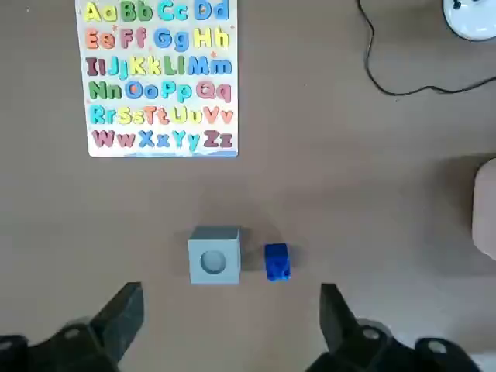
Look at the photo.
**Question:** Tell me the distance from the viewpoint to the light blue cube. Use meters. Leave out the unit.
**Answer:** 0.567

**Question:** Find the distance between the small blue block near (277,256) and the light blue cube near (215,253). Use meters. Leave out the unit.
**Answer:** 0.118

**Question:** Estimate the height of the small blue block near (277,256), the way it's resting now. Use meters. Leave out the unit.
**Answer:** 0.084

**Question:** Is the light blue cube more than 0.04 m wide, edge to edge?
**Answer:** yes

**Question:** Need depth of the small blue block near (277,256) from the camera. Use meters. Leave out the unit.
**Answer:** 0.577

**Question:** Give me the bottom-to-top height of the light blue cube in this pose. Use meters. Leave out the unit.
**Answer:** 0.075

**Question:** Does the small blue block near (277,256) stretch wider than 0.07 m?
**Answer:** no

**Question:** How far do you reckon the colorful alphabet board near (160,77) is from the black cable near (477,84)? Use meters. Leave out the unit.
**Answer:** 0.595

